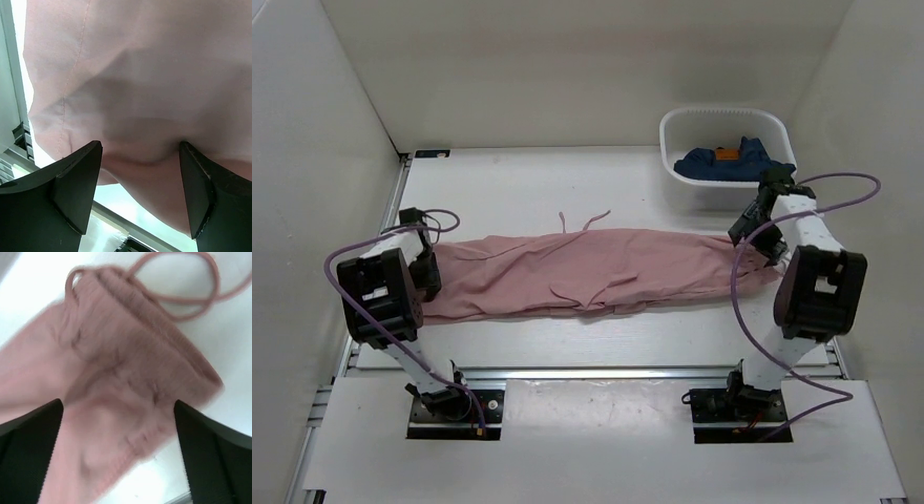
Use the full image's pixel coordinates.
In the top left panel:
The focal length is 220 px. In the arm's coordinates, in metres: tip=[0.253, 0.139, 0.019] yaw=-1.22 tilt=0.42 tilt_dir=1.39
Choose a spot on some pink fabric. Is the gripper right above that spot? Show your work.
Pink fabric: at (184, 70)
Going straight down, the gripper lands at: (142, 141)
Offset right in the image ≈ 0.023 m
Offset up in the image ≈ 0.055 m
Image right, in the arm's axes = (cos(yaw), sin(yaw)) = (cos(-1.22), sin(-1.22)) = (0.344, -0.939)
Image up, in the arm's axes = (-sin(yaw), cos(yaw)) = (0.939, 0.344)
Move = offset right × image right + offset up × image up = 0.023 × (0.344, -0.939) + 0.055 × (0.939, 0.344) = (0.060, -0.003) m
New position = tip + move = (0.253, 0.139) + (0.060, -0.003) = (0.313, 0.136) m
Length of the move = √(0.060² + (-0.003)²) = 0.060 m
Lined up (within 0.02 m)? 0.060 ≥ 0.02, so no
